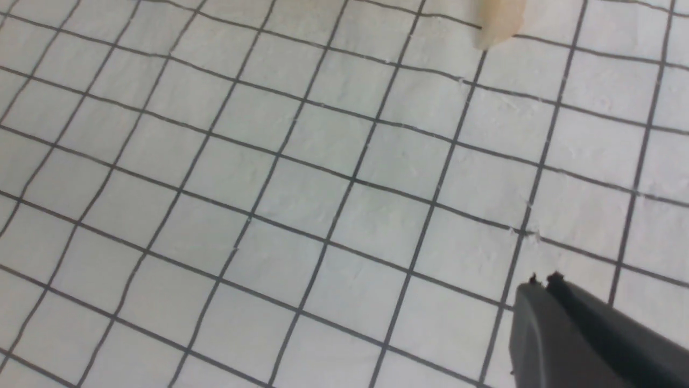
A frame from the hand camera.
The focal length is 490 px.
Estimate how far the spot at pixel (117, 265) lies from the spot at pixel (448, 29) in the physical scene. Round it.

About 10 in

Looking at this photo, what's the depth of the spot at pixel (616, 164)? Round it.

About 11 in

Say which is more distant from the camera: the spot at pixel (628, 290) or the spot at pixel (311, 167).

The spot at pixel (311, 167)

